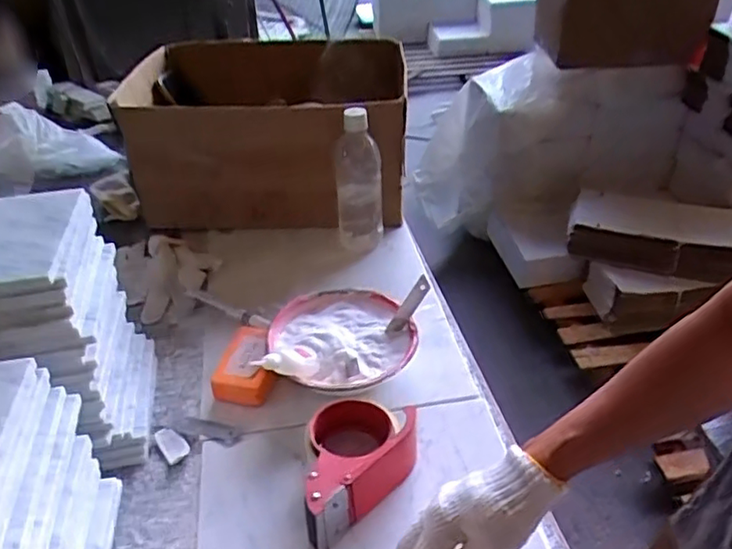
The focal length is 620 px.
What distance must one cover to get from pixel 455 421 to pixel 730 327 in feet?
1.016

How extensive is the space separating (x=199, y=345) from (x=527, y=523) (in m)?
0.472

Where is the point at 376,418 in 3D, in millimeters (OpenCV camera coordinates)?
(11, 146, 627)

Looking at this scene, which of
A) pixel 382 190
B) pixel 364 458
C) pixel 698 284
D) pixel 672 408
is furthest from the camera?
pixel 698 284

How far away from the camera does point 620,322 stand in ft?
5.627

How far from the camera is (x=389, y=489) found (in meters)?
0.585

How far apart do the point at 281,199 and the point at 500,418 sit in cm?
49.1

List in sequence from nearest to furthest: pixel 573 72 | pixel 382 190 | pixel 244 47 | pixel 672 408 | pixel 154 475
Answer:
pixel 672 408
pixel 154 475
pixel 382 190
pixel 244 47
pixel 573 72

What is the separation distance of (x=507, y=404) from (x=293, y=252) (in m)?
1.008

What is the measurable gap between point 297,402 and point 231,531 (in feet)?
0.506

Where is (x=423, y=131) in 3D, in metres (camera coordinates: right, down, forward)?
(0.219, -0.545, 2.359)

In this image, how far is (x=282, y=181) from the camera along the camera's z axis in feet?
3.124

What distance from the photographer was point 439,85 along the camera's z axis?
9.141 ft

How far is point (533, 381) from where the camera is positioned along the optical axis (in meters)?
1.748

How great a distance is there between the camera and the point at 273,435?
65.6 cm

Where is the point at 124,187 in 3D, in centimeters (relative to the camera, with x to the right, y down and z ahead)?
(-41.0, -14.8, 105.0)

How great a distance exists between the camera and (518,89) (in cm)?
188.9

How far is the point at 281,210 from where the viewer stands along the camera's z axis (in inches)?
38.77

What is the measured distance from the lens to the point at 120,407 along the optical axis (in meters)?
0.643

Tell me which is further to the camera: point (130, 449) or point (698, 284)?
point (698, 284)

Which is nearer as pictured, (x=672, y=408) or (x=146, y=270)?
(x=672, y=408)

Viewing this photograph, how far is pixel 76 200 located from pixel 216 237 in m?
0.342

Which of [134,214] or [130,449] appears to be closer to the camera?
[130,449]
